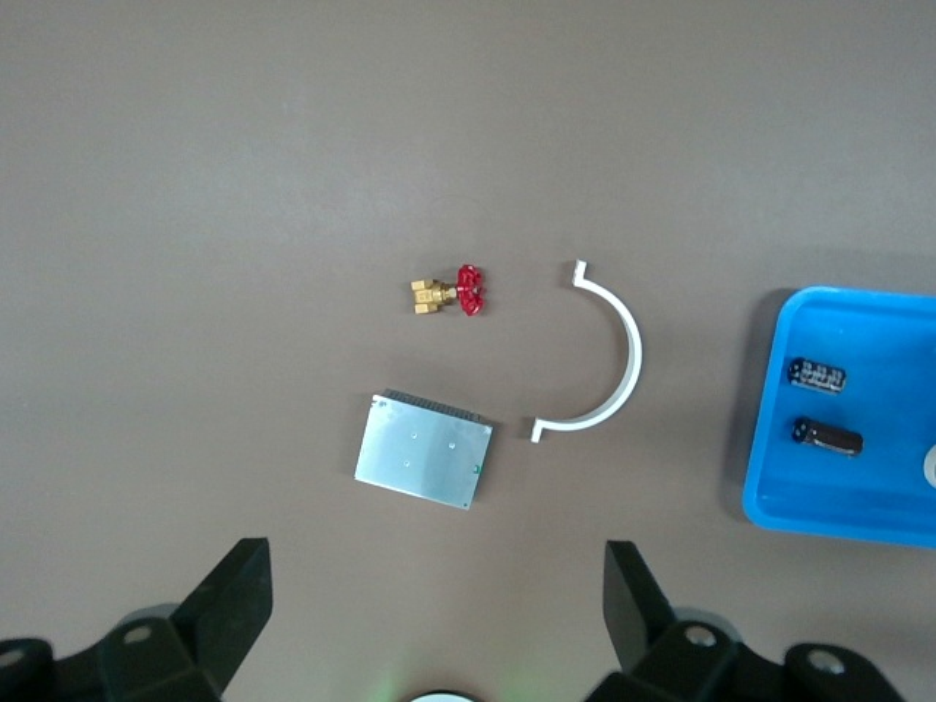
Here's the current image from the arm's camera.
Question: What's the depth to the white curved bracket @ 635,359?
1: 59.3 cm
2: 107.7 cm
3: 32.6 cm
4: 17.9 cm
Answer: 1

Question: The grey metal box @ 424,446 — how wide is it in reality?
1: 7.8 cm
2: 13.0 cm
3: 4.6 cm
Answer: 2

